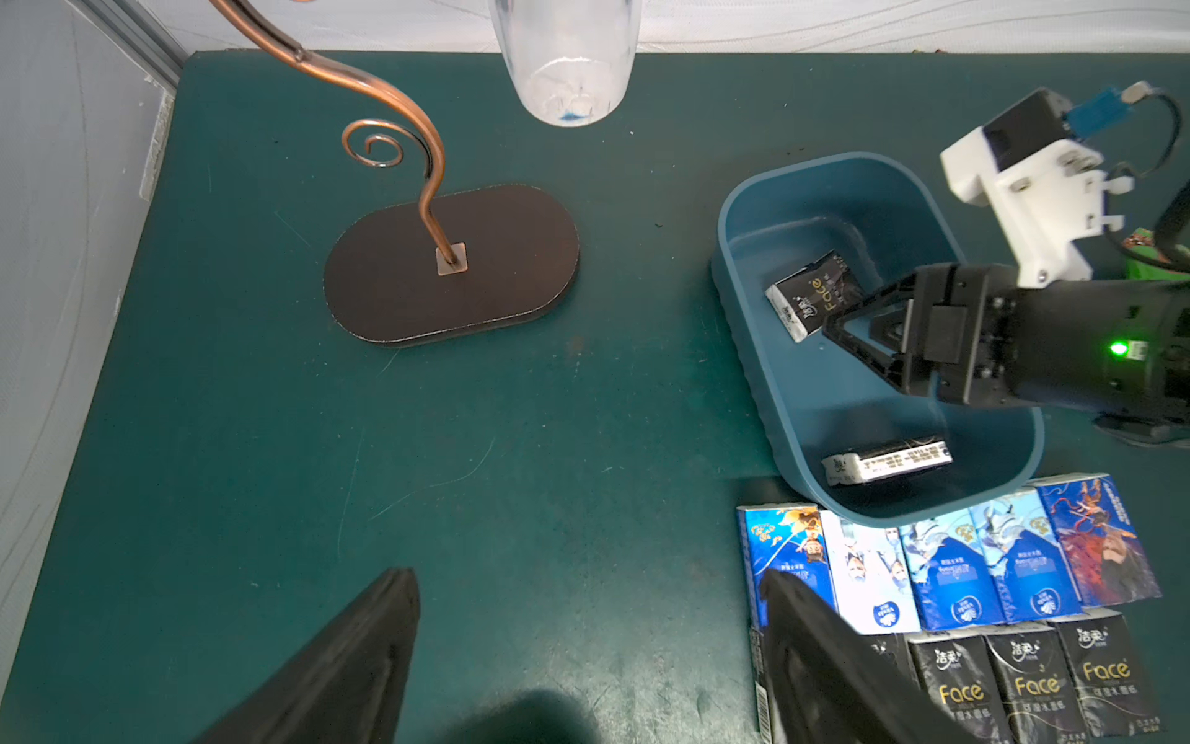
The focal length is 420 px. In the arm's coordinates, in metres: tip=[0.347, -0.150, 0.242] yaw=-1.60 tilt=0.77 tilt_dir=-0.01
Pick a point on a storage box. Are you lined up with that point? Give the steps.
Storage box: pixel (760, 359)
Where the gripper would land if lowered vertically: (594, 528)
Gap right in the picture ~ 0.111 m
Gap up in the picture ~ 0.102 m
Picture right, in the arm's axes = (cos(yaw), sin(yaw)) = (cos(-1.60), sin(-1.60)) = (-0.029, -1.000)
Picture up, in the arm's axes = (-sin(yaw), cos(yaw)) = (1.000, -0.029)
Move = gap right * picture right + gap up * picture up = 0.111 * (-0.029, -1.000) + 0.102 * (1.000, -0.029) = (0.099, -0.114) m
New position = tip + move = (0.347, -0.150) + (0.099, -0.114) = (0.446, -0.264) m
Length of the move = sqrt(0.099**2 + (-0.114)**2) = 0.151 m
Lined up (within 0.02 m)? 0.151 >= 0.02, so no
